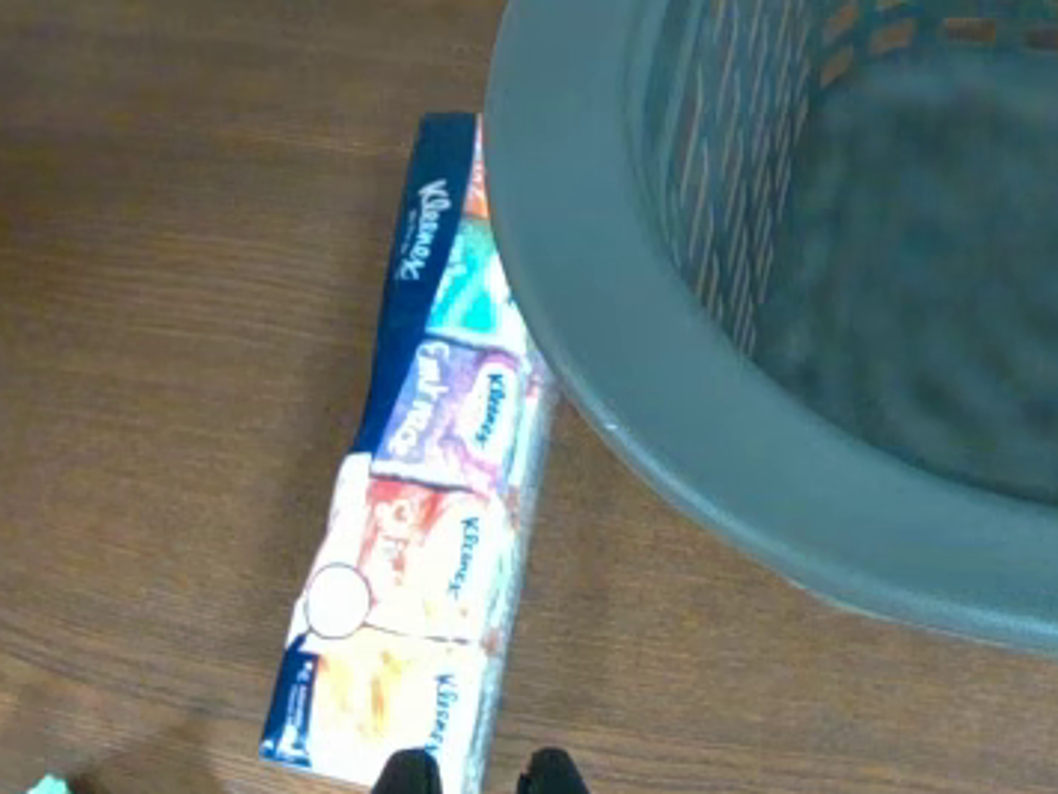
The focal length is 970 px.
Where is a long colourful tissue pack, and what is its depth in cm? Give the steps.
Location: (411, 590)
Edges: (357, 436), (540, 478)
Apparent size = √((540 - 357)² + (478 - 436)²) = 188 px
True size ≈ 7.2 cm
Distance = focal length × true size / apparent size = 970 × 7.2 / 188 = 37.1 cm
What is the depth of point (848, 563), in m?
0.11
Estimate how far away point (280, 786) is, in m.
0.39
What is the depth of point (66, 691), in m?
0.41
